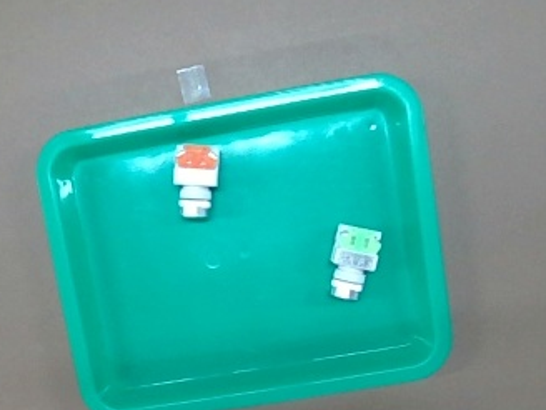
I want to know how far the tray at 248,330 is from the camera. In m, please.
About 0.583 m.

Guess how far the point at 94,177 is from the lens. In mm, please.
About 577 mm from the camera.

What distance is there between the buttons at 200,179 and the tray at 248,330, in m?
Around 0.146 m.

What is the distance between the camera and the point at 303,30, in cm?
About 58.4 cm from the camera.

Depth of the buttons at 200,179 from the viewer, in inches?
21.6 in or so.

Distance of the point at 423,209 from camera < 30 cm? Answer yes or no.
no

